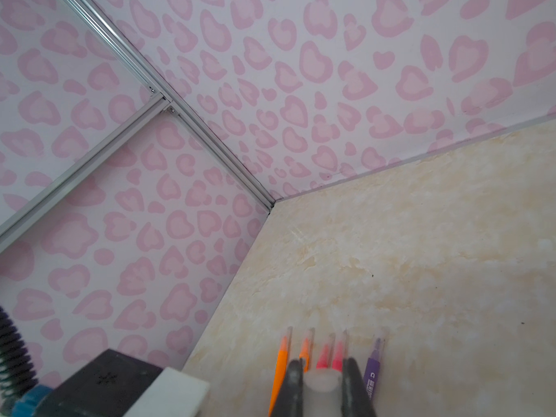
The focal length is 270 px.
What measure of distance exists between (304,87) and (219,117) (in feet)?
0.924

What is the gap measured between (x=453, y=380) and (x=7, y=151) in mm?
811

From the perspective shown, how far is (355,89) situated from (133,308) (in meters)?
0.664

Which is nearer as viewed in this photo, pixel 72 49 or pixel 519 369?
pixel 519 369

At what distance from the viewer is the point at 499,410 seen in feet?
0.701

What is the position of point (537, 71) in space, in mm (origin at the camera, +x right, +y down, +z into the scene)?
(390, -193, 362)

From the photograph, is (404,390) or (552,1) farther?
(552,1)

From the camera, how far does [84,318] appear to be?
0.628 meters

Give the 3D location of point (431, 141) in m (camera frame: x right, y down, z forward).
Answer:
(0.313, -0.127, 0.519)

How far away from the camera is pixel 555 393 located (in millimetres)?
194

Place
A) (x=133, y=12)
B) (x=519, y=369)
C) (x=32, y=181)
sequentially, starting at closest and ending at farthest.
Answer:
(x=519, y=369), (x=32, y=181), (x=133, y=12)

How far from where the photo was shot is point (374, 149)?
23.74 inches

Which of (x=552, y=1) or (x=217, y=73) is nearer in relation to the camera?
(x=552, y=1)

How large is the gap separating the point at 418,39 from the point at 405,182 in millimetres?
224

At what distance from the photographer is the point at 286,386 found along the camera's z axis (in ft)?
0.255

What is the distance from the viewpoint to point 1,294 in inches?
22.35

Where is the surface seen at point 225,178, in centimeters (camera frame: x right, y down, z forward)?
(-15.0, -8.3, 87.3)

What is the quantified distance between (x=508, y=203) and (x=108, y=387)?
17.27 inches

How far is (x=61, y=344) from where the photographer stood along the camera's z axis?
601 mm

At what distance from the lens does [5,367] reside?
121 millimetres

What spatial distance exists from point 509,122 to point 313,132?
15.34 inches

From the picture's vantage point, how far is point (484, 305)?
0.274 meters

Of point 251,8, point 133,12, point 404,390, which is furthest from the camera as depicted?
point 133,12
